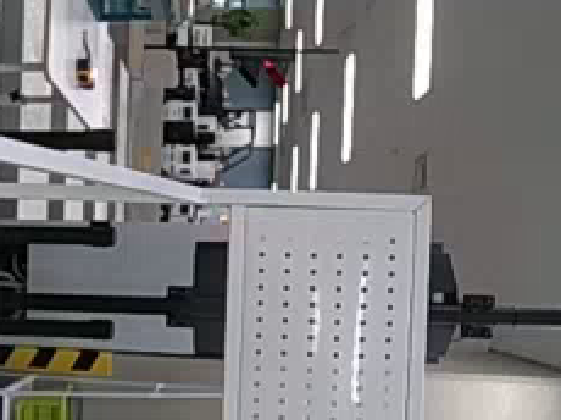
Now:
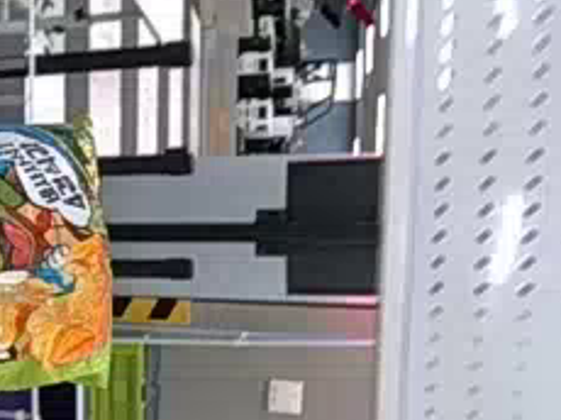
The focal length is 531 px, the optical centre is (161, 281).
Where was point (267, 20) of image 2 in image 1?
[191, 72]
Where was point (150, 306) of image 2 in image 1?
[73, 357]
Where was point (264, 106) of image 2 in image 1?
[188, 151]
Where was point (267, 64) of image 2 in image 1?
[191, 112]
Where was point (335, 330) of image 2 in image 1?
hidden
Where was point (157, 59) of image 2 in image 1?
[85, 145]
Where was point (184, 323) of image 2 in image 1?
[105, 374]
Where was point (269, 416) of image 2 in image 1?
out of view
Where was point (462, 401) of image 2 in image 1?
out of view
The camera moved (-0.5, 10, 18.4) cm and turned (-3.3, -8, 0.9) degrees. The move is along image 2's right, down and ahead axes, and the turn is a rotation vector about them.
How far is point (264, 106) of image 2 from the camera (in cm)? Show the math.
Match in image 1: (188, 151)
Lens distortion: small
Corrected for the turn = (188, 151) rotated by (3.3, 8, -0.9) degrees = (262, 114)
Shift in y = 114 − 106 = 8 px, too small to triangulate
Depth ≈ 854.7 cm
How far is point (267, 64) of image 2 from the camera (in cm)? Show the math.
Match in image 1: (191, 112)
Lens distortion: small
Corrected for the turn = (191, 112) rotated by (3.3, 8, -0.9) degrees = (265, 73)
Shift in y = 73 − 64 = 9 px, too small to triangulate
Depth ≈ 846.3 cm
